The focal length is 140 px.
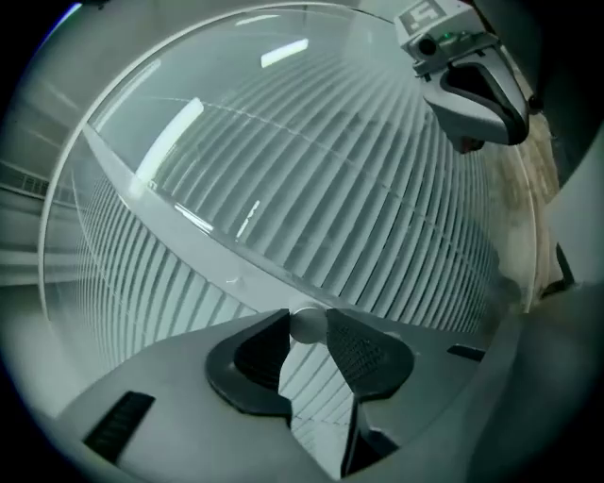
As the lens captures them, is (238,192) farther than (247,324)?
Yes

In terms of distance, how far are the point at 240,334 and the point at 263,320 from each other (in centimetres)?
2.0

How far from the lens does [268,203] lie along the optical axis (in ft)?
0.475

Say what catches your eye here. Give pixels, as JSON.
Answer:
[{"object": "clear wand", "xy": [197, 222]}]

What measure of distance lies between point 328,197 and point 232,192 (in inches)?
4.18

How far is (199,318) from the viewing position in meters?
0.127

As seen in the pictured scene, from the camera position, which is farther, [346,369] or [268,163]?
[268,163]

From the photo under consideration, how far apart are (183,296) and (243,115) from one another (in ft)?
0.816

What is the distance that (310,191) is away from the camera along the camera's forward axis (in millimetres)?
151

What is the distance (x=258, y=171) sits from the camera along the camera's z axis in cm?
14.7

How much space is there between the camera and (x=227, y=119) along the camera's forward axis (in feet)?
0.494

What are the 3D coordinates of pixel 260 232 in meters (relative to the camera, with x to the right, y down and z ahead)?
(-0.046, -0.008, 0.142)

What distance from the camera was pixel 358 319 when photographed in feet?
0.233

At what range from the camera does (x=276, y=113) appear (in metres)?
0.159

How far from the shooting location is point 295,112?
0.535 feet

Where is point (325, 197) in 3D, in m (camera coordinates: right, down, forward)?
(0.023, -0.048, 0.152)

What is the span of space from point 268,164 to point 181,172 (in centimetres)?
11.6
